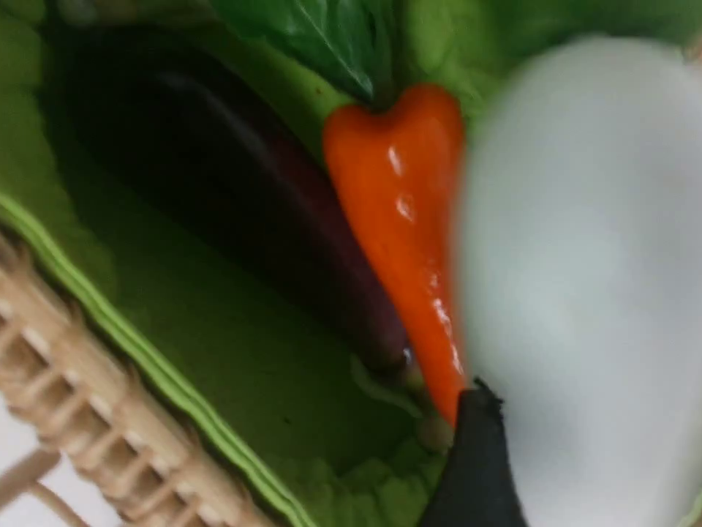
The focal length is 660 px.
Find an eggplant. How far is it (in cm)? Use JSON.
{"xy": [180, 130], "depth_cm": 18.1}
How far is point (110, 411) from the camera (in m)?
0.100
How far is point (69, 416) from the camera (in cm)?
9.9
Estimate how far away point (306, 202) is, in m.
0.201
